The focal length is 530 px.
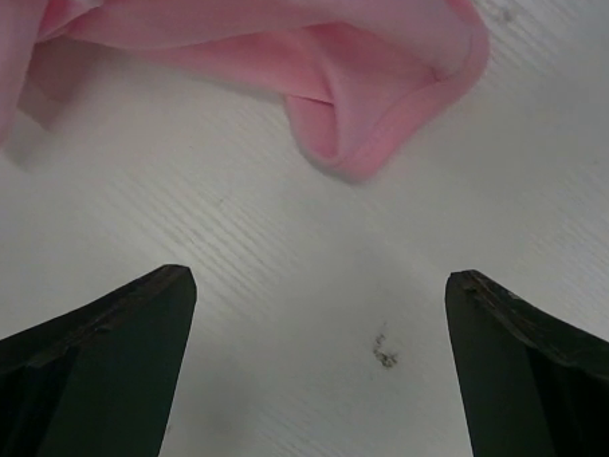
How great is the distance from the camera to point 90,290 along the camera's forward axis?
0.260 m

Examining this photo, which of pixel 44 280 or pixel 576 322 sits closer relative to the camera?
pixel 576 322

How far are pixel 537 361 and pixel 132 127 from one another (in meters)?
0.207

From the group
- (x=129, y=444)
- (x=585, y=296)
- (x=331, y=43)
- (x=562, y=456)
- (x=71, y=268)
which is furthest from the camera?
(x=71, y=268)

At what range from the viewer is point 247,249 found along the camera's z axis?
9.66 inches

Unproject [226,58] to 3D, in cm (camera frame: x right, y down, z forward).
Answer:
(-3.2, -6.9, 21.4)

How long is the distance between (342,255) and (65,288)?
0.136 metres

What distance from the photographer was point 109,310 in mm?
108

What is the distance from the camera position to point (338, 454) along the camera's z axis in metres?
0.263

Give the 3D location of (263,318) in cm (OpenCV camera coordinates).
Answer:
(-1.9, 4.3, 25.2)

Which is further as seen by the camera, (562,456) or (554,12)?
(554,12)

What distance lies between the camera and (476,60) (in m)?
0.213

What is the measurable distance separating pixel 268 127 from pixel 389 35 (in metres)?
0.071

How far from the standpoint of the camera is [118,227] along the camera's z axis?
251mm

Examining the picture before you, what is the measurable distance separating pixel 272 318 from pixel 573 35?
0.595 feet

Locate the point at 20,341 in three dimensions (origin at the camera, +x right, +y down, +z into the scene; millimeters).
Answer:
(-49, 19, 93)

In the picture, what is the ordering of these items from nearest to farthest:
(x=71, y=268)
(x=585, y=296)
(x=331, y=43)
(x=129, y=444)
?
1. (x=129, y=444)
2. (x=331, y=43)
3. (x=585, y=296)
4. (x=71, y=268)

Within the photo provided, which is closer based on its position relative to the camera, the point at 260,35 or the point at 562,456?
the point at 562,456

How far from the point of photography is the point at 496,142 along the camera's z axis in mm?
221

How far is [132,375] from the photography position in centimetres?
11.0

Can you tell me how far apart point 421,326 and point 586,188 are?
96 mm

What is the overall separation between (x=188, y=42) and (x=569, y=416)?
0.596 feet

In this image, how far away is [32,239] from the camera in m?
0.258
